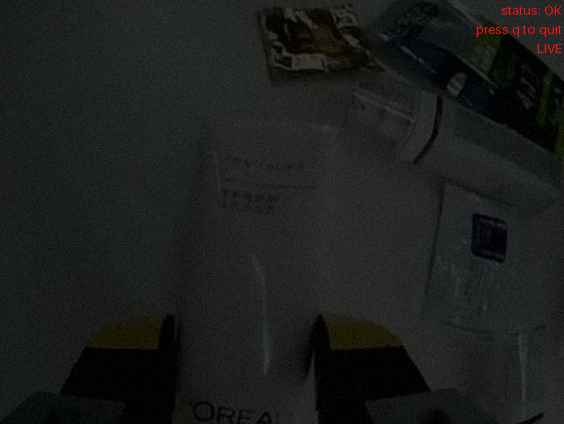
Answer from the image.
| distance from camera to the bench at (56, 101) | 15.7 cm |
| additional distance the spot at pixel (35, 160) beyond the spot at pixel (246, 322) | 2.8 cm |
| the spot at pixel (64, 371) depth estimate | 11.3 cm |
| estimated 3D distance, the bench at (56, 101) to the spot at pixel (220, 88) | 9.6 cm |
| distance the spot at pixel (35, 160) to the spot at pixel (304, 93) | 14.6 cm |
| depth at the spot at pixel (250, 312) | 11.8 cm |
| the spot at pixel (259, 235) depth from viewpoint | 13.6 cm |
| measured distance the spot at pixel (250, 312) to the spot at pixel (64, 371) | 8.5 cm |
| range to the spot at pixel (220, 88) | 16.7 cm |
